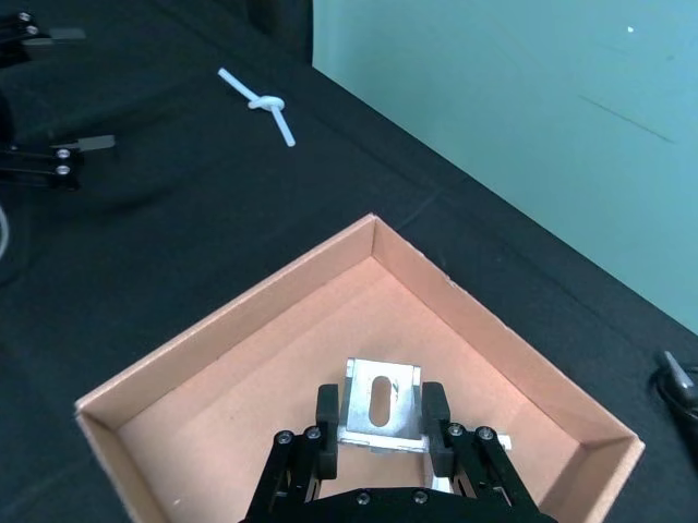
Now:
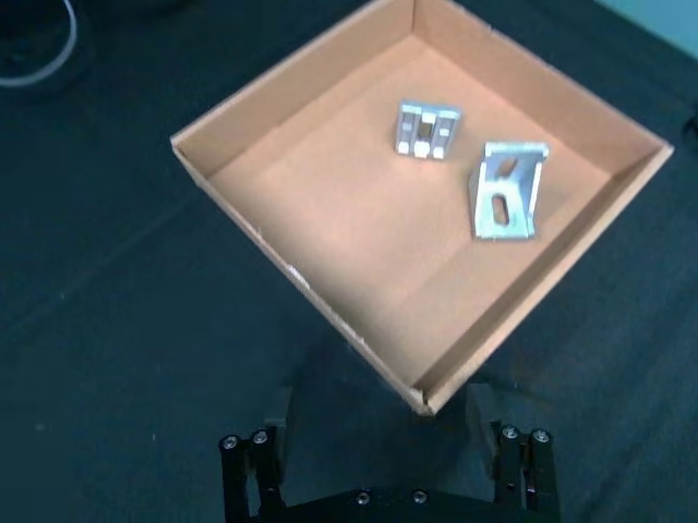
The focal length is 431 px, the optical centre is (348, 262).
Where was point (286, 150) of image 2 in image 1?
[221, 393]
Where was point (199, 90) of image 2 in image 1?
[135, 306]
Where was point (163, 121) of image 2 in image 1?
[86, 344]
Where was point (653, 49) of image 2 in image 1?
[609, 291]
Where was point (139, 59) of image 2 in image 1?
[76, 262]
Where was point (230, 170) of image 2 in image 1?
[153, 414]
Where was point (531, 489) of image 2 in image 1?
on the gripper
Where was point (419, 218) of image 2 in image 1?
hidden
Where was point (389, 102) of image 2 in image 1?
[343, 337]
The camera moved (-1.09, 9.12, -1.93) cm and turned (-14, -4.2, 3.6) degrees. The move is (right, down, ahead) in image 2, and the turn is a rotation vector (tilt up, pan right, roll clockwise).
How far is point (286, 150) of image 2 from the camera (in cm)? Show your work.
Match in image 1: (221, 393)
Lens distortion: small
With the camera's turn undone = (221, 393) rotated by (14, 4.2, -3.6) degrees = (264, 289)
Disparity in y = 289 - 150 = 139 px
Pixels from centre = 289 - 262 = 27 px
Depth = (focal length · move down - pixels from centre · move ahead) / disparity = (431 · 9.12 - 27 · (-1.93)) / 139 = (3930.72 - (-52.11)) / 139 = 3982.83 / 139 = 28.7 cm
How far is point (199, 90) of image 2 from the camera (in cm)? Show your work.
Match in image 1: (135, 306)
Lens distortion: small
With the camera's turn undone = (135, 306) rotated by (14, 4.2, -3.6) degrees = (173, 212)
Disparity in y = 212 - 90 = 122 px
Pixels from centre = 212 - 262 = -50 px
Depth = (focal length · move down - pixels from centre · move ahead) / disparity = (431 · 9.12 - (-50) · (-1.93)) / 122 = (3930.72 - 96.5) / 122 = 3834.22 / 122 = 31.4 cm
